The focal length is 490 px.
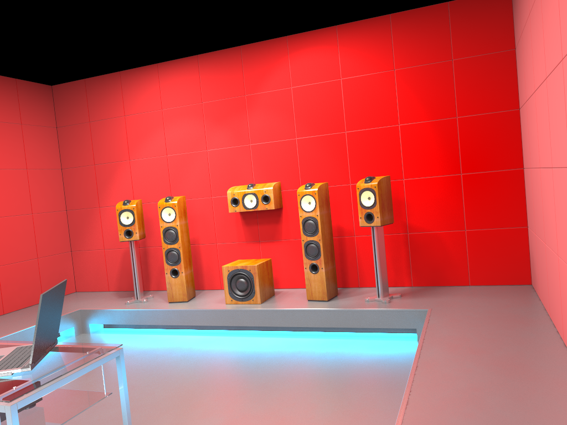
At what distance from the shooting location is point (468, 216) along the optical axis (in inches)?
171

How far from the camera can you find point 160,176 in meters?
5.42

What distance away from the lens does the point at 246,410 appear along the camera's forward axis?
9.46 feet

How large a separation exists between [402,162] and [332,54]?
1.22 metres

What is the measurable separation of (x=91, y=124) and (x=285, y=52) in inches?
97.4

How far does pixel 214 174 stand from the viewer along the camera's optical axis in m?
5.19

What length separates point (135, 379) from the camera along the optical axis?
11.7ft

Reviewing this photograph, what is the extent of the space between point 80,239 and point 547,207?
196 inches

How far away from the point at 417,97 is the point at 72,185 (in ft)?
13.3

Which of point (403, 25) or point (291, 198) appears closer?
point (403, 25)

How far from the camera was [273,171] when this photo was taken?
495cm

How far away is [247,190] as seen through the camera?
4819 millimetres

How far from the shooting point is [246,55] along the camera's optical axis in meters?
4.95

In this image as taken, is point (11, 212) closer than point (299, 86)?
No

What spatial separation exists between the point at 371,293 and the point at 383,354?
3.04 feet

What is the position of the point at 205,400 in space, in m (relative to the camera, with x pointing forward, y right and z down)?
(3.08, -0.49, 1.18)

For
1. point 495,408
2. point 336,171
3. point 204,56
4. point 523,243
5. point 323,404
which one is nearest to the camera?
point 495,408

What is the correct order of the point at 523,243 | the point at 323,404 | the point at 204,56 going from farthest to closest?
the point at 204,56 → the point at 523,243 → the point at 323,404

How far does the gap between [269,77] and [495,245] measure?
264 cm

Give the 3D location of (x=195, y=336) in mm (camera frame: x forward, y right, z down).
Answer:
(4492, -803, 1137)

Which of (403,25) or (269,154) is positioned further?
(269,154)

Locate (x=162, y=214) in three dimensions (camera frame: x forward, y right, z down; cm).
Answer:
(480, -118, 2)

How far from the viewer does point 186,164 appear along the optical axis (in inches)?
208
